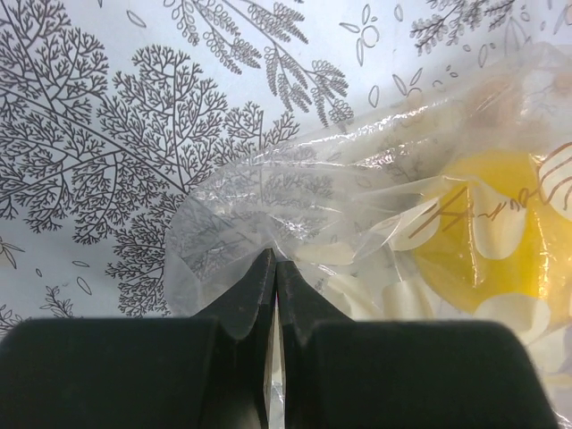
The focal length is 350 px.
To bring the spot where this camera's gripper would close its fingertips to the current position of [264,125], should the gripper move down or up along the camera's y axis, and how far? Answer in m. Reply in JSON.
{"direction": "up", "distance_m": 0.055}

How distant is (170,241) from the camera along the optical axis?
144mm

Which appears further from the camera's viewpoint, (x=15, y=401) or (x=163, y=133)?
(x=163, y=133)

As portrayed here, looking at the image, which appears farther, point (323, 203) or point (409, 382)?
point (323, 203)

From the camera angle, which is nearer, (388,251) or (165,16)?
(165,16)

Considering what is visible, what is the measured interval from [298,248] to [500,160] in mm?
90

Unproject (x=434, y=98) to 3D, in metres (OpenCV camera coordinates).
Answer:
(0.074, -0.056, 0.165)

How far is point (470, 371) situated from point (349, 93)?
0.448 ft

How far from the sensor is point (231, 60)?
0.128m

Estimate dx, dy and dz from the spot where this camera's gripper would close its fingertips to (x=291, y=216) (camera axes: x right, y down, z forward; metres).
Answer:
(0.007, -0.018, 0.001)

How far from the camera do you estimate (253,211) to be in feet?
0.478

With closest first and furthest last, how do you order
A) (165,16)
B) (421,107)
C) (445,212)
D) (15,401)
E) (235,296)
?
(15,401) → (235,296) → (165,16) → (445,212) → (421,107)

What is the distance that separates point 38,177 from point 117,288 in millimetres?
51

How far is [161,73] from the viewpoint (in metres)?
0.122

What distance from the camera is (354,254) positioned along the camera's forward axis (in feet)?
0.503

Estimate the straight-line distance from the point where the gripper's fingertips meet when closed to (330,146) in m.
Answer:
0.055

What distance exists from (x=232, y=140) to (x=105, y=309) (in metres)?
0.087

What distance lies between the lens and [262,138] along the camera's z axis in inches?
5.62

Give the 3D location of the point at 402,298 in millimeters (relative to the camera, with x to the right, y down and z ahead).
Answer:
(53, 35, 149)

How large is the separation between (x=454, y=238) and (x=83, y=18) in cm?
15.4

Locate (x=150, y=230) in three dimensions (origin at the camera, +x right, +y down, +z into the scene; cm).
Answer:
(-5.1, 0.5, 13.9)

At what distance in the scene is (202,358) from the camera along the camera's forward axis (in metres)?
0.032

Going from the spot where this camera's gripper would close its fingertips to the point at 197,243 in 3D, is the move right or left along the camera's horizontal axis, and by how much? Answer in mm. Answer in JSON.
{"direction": "left", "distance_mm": 32}

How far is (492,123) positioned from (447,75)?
3.2 cm

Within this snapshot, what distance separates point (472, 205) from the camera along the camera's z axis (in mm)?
137

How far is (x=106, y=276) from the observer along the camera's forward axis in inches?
5.49

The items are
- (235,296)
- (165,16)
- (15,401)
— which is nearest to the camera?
(15,401)
